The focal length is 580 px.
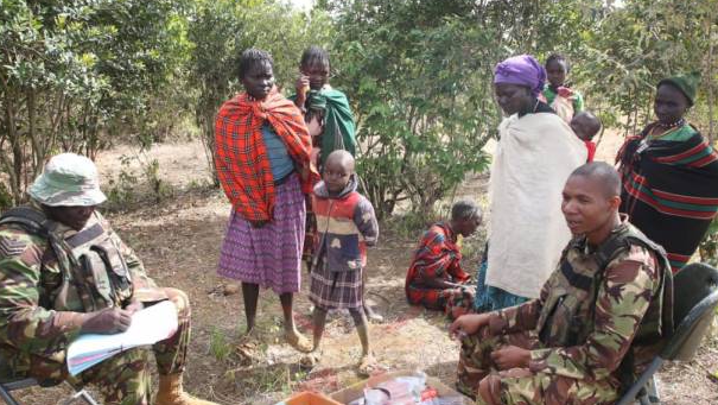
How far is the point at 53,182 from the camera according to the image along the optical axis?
2.49m

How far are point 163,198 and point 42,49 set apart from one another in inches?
150

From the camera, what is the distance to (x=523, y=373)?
227 centimetres

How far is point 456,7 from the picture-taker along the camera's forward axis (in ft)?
21.0

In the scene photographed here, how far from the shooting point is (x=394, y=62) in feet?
21.1

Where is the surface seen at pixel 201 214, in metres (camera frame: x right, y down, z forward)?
(-2.08, 0.16, 7.56)

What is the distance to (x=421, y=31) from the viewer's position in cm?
598

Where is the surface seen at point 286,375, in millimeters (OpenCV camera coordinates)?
(-461, 1103, 3629)

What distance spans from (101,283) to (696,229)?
3.01 m

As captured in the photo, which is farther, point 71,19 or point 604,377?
point 71,19

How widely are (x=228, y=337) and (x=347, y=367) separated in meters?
1.01

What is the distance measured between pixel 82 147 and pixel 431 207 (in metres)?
4.57

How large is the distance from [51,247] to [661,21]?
4.59 m

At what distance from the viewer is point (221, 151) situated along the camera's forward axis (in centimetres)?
374

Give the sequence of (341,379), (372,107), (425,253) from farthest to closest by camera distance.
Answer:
(372,107) → (425,253) → (341,379)

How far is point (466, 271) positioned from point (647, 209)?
102 inches

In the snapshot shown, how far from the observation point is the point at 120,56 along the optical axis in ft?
20.1

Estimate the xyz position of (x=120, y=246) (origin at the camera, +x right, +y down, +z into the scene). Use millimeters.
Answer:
(-1211, 223, 2905)

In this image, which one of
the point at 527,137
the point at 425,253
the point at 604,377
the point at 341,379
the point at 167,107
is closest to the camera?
the point at 604,377

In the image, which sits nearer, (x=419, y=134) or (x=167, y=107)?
(x=419, y=134)

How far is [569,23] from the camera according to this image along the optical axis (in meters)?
6.55

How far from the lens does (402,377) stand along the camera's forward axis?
3.17 m

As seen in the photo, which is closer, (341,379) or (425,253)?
(341,379)
